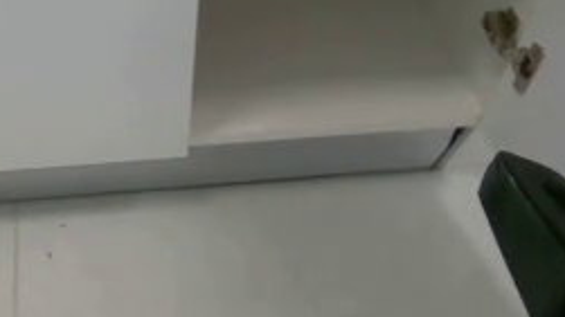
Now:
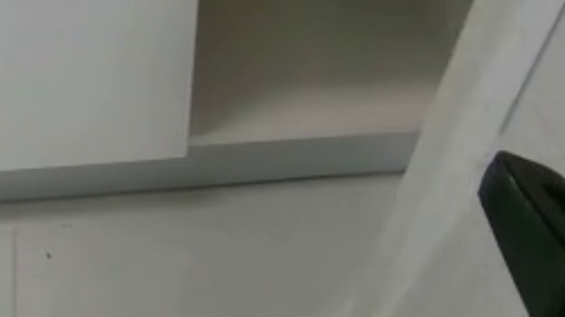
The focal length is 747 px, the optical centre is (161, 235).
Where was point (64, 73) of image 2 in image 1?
[65, 72]
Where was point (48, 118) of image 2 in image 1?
[49, 118]
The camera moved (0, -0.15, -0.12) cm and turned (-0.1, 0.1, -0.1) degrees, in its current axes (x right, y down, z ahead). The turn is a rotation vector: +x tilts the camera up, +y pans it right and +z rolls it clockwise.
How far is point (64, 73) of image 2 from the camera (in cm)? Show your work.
Same point in image 1: (65, 72)
Lens distortion: small
Corrected for the turn = (65, 72) rotated by (0.1, -0.1, 0.1) degrees = (64, 70)
Disparity in y = 70 − 73 = -3 px, too small to triangulate
Depth ≈ 71.6 cm
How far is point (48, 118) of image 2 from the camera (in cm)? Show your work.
Same point in image 1: (49, 118)
Lens distortion: small
Corrected for the turn = (49, 118) rotated by (0.1, -0.1, 0.1) degrees = (48, 116)
Disparity in y = 116 − 118 = -2 px, too small to triangulate
Depth ≈ 75.6 cm
